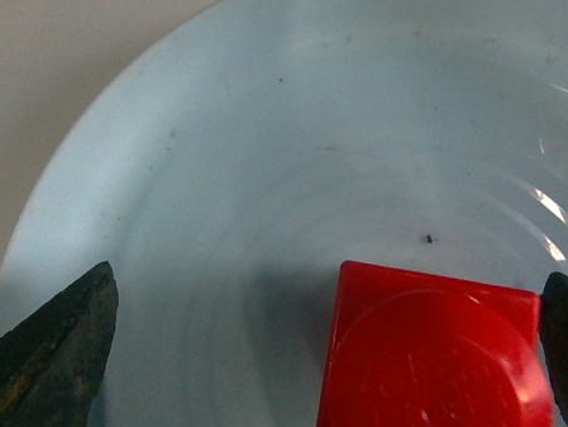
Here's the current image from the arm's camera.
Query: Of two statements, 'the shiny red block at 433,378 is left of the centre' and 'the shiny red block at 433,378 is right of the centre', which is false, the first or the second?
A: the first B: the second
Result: A: the first
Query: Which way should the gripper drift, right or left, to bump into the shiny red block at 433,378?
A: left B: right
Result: B: right
